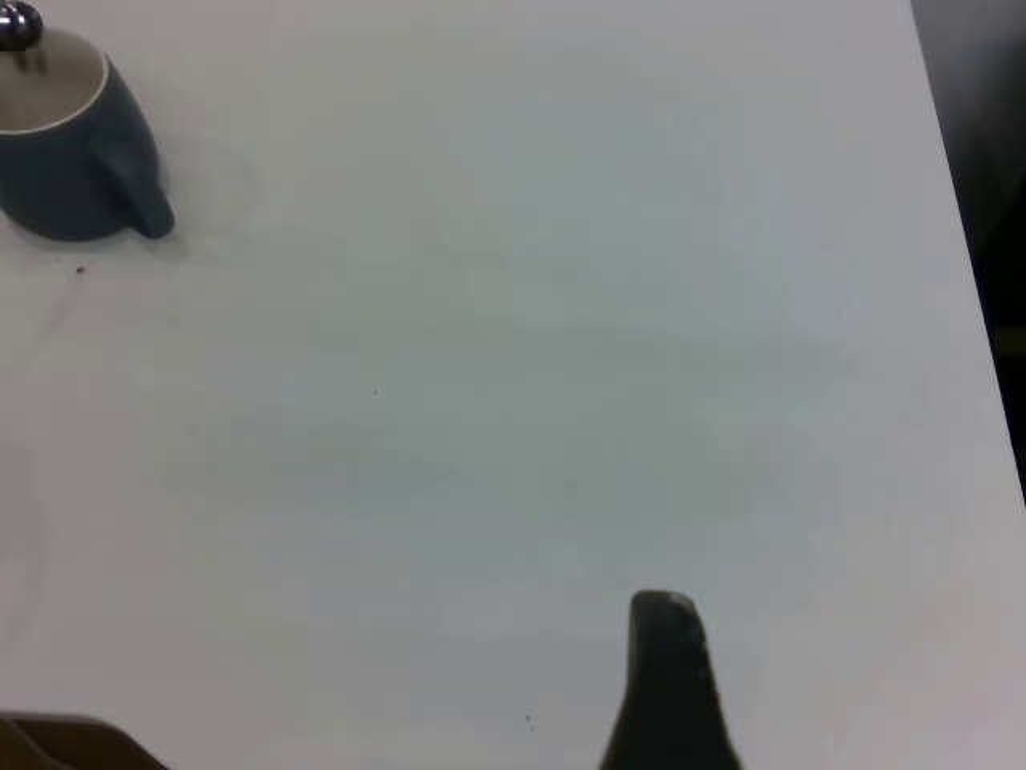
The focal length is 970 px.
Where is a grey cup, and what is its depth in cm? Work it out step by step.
Pixel: (64, 161)
Endpoints: (87, 42), (87, 239)
Apparent span = 239 - 42 = 197 px
True span: about 10.9 cm
Distance from the camera = focal length * true span / apparent span = 970 * 10.9 / 197 = 53.7 cm
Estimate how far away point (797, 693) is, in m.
0.46
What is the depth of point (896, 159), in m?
0.61
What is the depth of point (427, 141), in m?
0.61
